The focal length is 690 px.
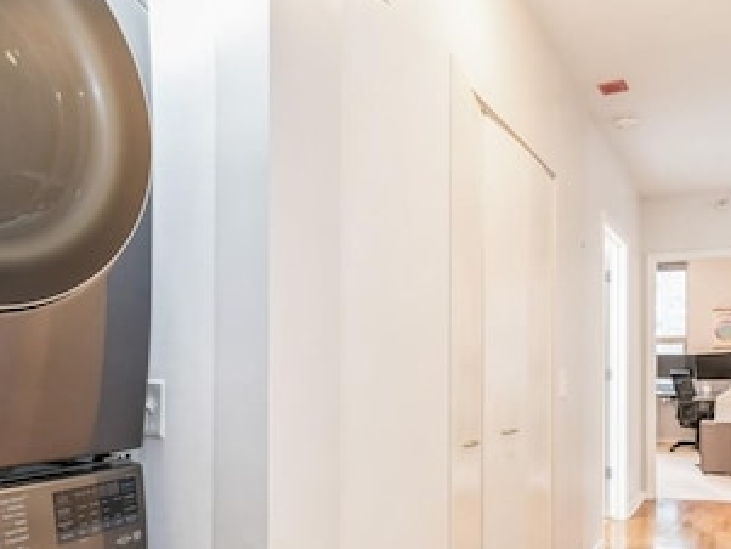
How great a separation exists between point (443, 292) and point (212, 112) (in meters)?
0.88

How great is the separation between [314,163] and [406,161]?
1.49ft

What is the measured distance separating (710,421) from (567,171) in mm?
5217

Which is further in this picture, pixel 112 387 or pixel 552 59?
pixel 552 59

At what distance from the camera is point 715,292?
371 inches

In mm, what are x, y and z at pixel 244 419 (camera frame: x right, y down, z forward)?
(-217, 268, 1248)

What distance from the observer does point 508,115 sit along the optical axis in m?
2.73

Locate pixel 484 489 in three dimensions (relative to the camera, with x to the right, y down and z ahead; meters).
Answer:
(0.42, 0.75, 2.30)

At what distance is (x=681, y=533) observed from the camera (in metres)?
4.50

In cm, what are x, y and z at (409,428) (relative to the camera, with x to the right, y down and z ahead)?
(12, 41, 176)

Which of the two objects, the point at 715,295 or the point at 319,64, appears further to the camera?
the point at 715,295

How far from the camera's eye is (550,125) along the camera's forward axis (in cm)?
330

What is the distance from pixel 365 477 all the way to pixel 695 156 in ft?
14.2

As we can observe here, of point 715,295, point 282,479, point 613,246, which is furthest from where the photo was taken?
point 715,295

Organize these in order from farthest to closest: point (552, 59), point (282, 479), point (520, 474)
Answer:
point (552, 59) > point (520, 474) > point (282, 479)

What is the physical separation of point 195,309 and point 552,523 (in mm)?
2374

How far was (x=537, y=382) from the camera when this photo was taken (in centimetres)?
291

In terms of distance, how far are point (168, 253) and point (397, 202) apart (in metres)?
0.63

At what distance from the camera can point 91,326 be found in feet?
3.47

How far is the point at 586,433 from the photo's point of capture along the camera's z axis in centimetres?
381

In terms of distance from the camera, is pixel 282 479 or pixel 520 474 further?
pixel 520 474

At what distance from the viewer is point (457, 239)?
83.0 inches

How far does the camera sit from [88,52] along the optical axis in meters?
1.09
